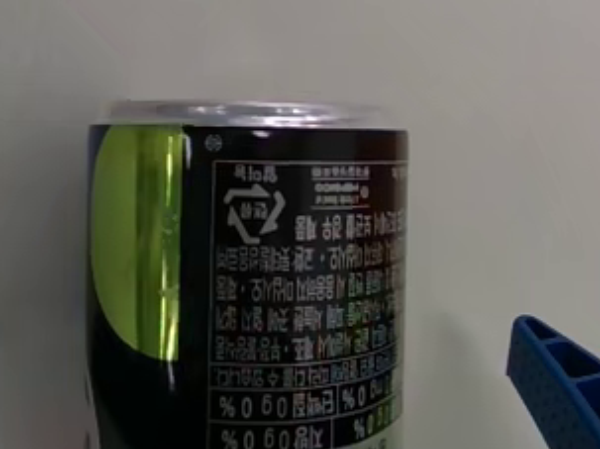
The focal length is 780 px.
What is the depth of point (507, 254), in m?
0.180
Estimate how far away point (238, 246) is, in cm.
10.7
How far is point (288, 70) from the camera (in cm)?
16.1
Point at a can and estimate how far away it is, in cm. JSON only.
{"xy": [246, 313], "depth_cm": 10.6}
